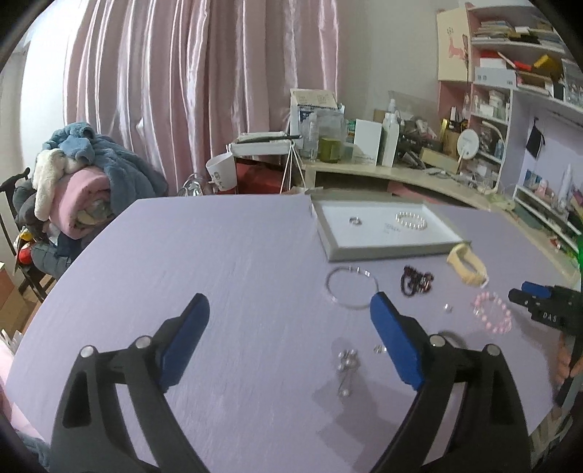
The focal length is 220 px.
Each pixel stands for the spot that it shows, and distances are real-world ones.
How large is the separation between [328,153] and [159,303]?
75.4 cm

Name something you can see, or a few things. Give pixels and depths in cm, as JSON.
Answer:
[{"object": "lilac counter", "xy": [218, 262], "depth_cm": 31.0}]

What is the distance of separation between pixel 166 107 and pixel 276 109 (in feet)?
1.835

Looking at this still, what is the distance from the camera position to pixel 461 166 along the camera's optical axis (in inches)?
34.92

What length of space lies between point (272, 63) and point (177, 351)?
46.97 inches

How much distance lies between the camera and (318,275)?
293 mm

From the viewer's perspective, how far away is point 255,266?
12.02 inches

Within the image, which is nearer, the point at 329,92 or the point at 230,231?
the point at 230,231

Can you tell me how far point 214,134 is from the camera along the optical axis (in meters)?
0.956

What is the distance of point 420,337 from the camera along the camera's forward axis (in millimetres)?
69

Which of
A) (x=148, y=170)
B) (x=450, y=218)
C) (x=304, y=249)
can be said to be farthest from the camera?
(x=148, y=170)

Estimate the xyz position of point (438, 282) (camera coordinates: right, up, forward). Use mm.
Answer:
(220, -67, 277)

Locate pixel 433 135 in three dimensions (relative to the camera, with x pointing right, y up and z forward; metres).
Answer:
(0.813, 0.584, 0.989)

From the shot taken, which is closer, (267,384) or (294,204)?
(267,384)

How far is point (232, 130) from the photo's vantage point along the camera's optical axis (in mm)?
1008

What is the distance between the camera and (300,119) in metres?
0.814

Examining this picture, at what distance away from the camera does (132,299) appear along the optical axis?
234 mm

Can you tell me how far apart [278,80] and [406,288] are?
1080 mm
